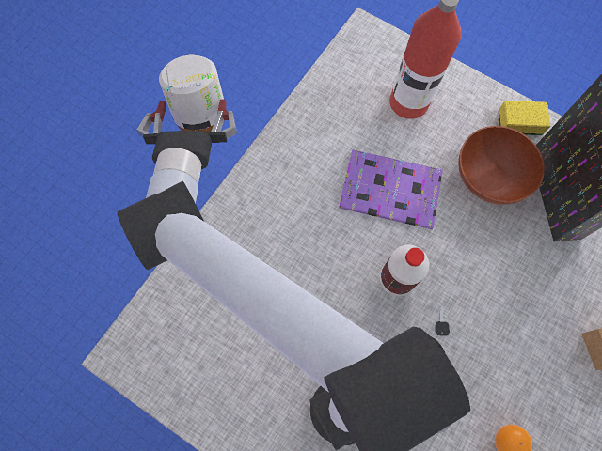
**Question:** For this image, determine the depth of the bottle at (403, 270). A rough figure will do.
**Answer:** 36 in

**Question:** Tell me the distance from the viewpoint to the bowl at (500, 165). A rough figure will do.
**Answer:** 45 in

**Question:** Can you see whether pixel (22, 14) or the key at (442, 326) is farther from the camera?
**Answer:** pixel (22, 14)

**Question:** How far is pixel (525, 121) from where the picture was taken? A rough figure will do.
**Answer:** 44 in

**Question:** Work out which of pixel (219, 218) and pixel (48, 4) is closer to the camera.
**Answer:** pixel (219, 218)

**Question:** Tell me how far into the scene pixel (598, 336) sits, measured from the camera. A rough figure will do.
**Answer:** 38 in

**Question:** Depth to pixel (171, 172), please. A rough figure will do.
**Answer:** 29 in

